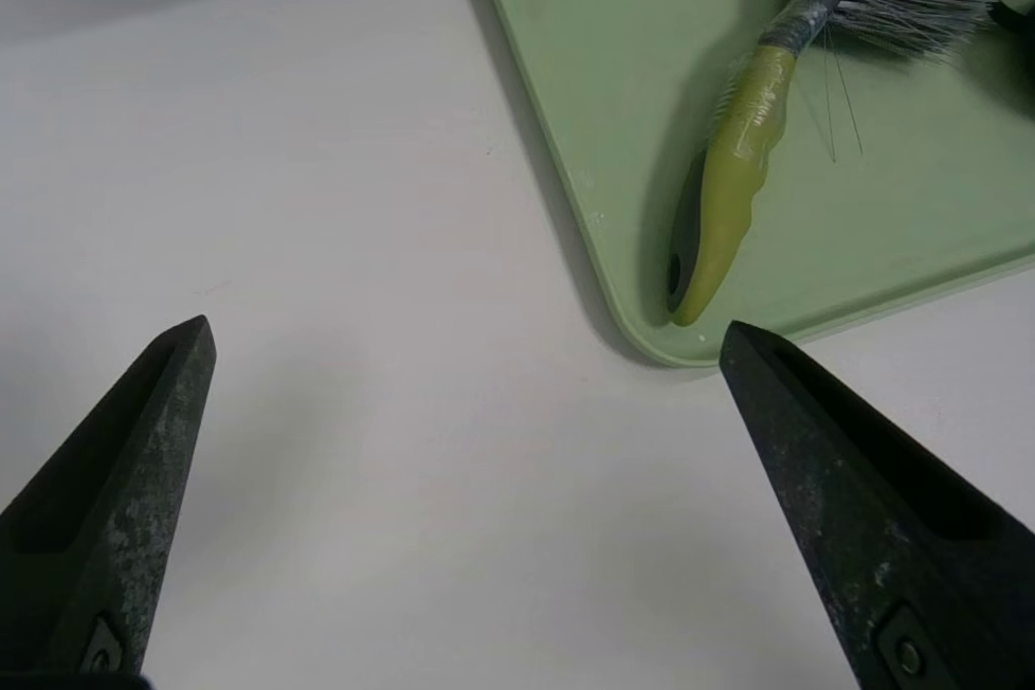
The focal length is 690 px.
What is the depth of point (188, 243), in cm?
28.0
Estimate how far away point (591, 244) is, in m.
0.278
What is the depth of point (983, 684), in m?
0.066
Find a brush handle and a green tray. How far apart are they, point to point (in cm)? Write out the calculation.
Brush handle: pixel (745, 140), depth: about 26.4 cm
Green tray: pixel (891, 224), depth: about 29.2 cm
Difference in the image plane: about 8.1 cm
Depth difference = 29.2 - 26.4 = 2.8 cm
Distance = sqrt(difference in the image plane^2 + depth difference^2) = sqrt(8.1^2 + 2.8^2) = 8.6 cm
